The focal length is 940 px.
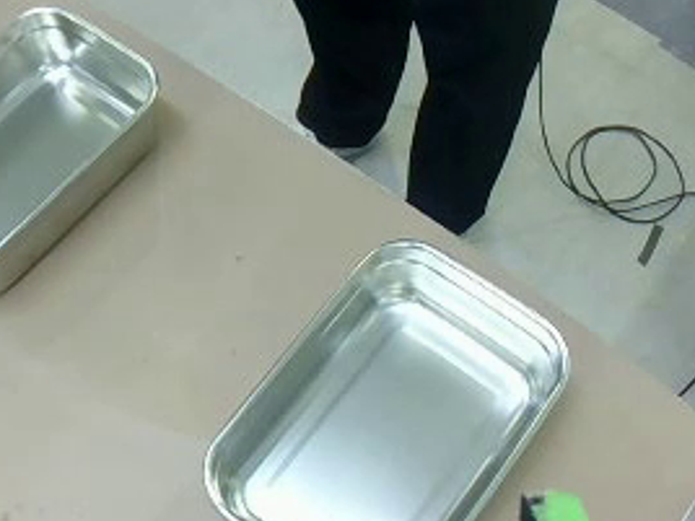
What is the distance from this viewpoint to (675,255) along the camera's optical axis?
1615mm

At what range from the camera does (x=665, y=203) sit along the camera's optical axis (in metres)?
1.665

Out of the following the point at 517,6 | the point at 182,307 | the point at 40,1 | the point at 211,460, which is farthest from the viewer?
the point at 517,6

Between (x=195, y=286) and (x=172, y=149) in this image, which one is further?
(x=172, y=149)

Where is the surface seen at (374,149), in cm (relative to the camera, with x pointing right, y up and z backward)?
(5.1, 20.0, -167.9)

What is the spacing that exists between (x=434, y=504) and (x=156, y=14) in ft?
5.025

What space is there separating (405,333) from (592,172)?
1.234 m

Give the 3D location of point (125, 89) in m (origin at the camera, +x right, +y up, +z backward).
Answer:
(-0.143, 0.114, -0.598)

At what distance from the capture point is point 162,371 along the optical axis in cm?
53.3

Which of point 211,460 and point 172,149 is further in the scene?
point 172,149

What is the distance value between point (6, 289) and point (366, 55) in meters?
0.931

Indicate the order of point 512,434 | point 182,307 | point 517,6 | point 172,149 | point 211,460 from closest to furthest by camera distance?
point 211,460 → point 512,434 → point 182,307 → point 172,149 → point 517,6

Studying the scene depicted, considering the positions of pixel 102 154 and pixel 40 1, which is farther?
pixel 40 1

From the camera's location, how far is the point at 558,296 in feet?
5.153

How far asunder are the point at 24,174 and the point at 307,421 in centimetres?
25.3

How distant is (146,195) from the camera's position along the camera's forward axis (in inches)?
23.17

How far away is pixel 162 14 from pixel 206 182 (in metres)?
1.347

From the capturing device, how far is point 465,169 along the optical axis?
136.8 cm

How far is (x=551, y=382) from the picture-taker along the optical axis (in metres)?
0.490

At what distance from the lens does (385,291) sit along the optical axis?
54.0 cm

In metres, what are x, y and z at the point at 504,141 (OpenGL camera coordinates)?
(0.227, 0.172, -1.335)

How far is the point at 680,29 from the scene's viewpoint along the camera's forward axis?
186.9cm

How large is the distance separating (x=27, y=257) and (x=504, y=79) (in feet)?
2.610
